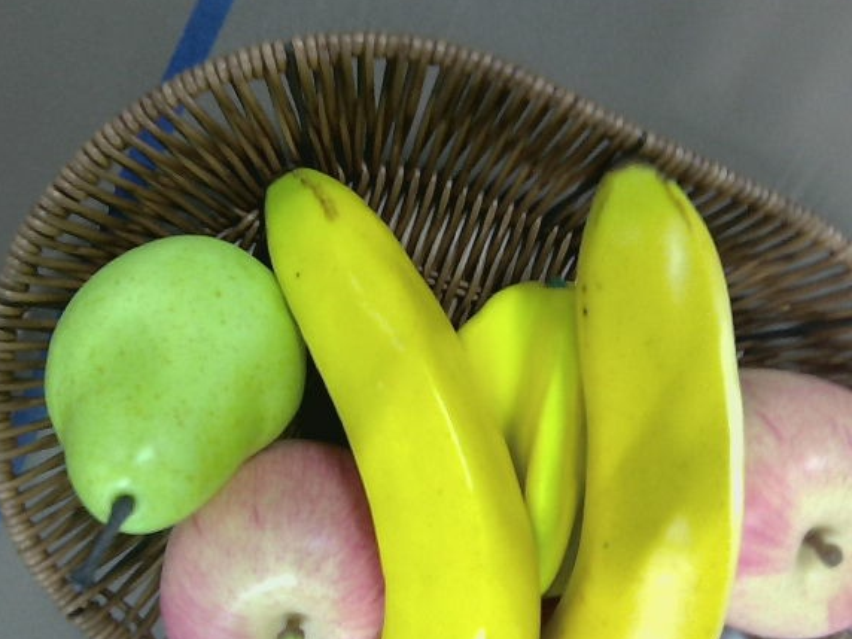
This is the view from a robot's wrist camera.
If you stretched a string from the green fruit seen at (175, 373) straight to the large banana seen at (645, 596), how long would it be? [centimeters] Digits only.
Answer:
12.6
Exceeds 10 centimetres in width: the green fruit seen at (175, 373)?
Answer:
no
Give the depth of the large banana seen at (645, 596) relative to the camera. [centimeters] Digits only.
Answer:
16.3
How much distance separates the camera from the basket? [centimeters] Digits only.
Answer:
22.0
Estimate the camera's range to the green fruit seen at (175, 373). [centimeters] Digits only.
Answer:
17.2
